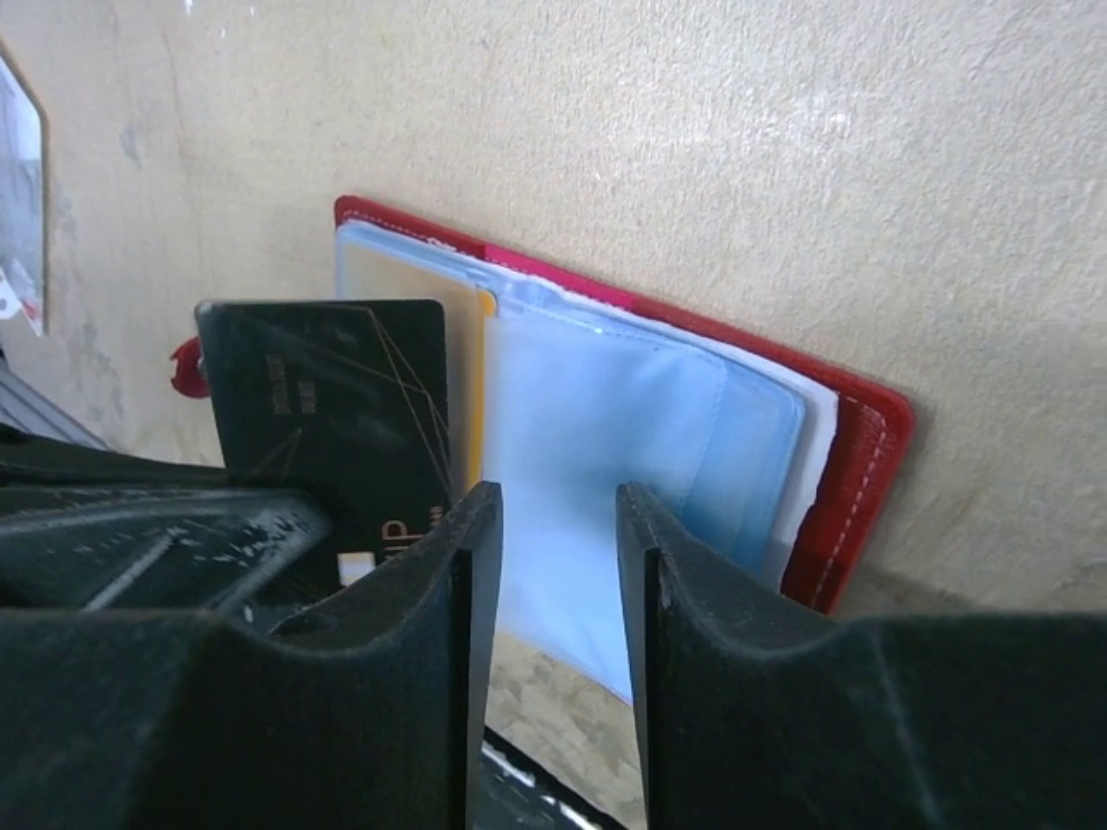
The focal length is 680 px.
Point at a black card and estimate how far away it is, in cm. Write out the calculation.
Location: (329, 389)
Endpoints: (220, 438), (446, 432)
Apparent size = √((446 − 220)² + (438 − 432)²) = 226 px
True size ≈ 5.5 cm
Distance = focal length × true size ÷ apparent size = 680 × 5.5 ÷ 226 = 16.5 cm
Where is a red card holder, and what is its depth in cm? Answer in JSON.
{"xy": [874, 414], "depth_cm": 11.6}
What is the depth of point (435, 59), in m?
0.16
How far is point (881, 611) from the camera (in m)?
0.13
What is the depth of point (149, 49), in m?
0.24
